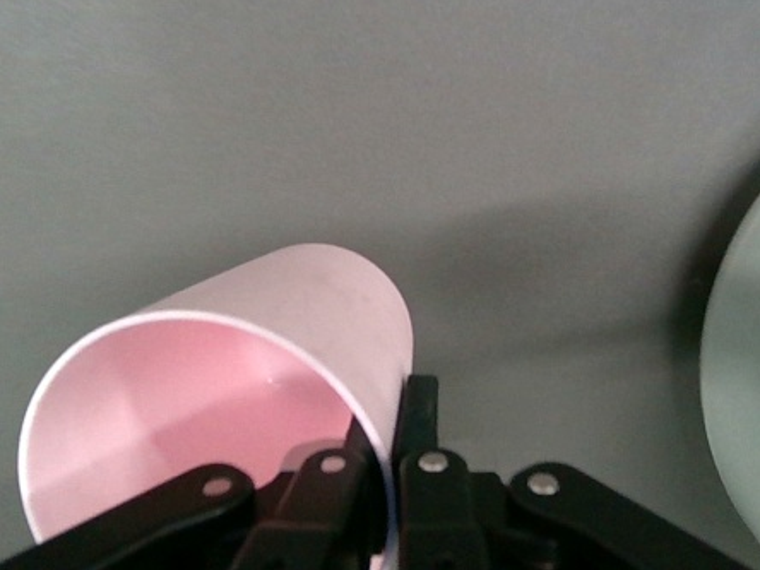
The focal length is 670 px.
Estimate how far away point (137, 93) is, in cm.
26.8
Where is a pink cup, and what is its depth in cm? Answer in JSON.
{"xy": [247, 372], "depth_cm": 21.1}
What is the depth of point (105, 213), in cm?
27.8
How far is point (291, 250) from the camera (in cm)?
20.9
